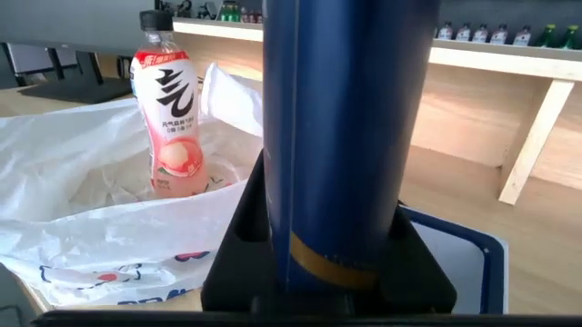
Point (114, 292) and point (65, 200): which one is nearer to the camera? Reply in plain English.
Of the two, point (114, 292) and point (65, 200), the one nearest the camera is point (114, 292).
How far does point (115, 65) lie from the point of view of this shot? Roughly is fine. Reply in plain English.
In camera coordinates, point (115, 65) has a depth of 84 centimeters.
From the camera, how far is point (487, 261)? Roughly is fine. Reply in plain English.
The distance between the lens and point (487, 261) is 21 centimeters.
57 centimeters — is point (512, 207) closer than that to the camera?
yes
